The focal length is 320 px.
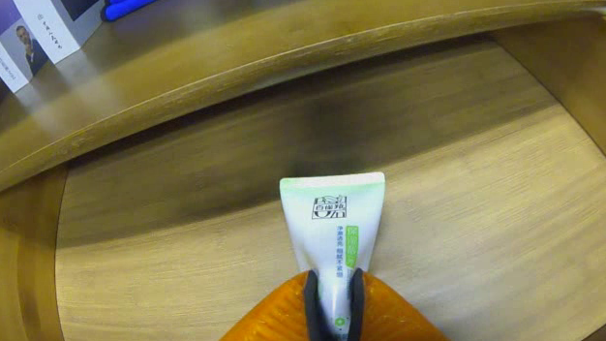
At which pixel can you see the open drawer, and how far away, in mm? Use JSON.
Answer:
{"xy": [490, 215], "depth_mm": 163}

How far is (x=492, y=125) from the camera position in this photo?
0.196 meters

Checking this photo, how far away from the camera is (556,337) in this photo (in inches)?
4.32

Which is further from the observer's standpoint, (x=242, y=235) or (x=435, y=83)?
(x=435, y=83)

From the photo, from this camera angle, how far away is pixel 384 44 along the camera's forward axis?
116 mm

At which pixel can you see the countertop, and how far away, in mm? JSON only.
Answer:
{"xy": [336, 7], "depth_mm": 134}

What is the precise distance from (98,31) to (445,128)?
314mm

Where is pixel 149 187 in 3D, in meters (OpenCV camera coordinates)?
(-0.125, 0.017, 0.236)

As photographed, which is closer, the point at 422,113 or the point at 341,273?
the point at 341,273

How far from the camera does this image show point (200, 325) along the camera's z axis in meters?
0.167

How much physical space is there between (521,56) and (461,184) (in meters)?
0.168

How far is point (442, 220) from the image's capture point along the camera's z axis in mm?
170

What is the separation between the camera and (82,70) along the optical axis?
17.2 centimetres

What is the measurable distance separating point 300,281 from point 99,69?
18.4cm

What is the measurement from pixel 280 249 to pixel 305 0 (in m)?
0.163

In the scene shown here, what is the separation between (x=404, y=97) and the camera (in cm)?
22.6

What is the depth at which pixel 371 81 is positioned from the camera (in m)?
0.241

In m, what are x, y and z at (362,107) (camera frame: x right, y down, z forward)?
(0.044, -0.054, 0.229)

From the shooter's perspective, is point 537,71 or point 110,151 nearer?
point 537,71

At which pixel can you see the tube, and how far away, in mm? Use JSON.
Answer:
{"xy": [333, 226], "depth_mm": 150}
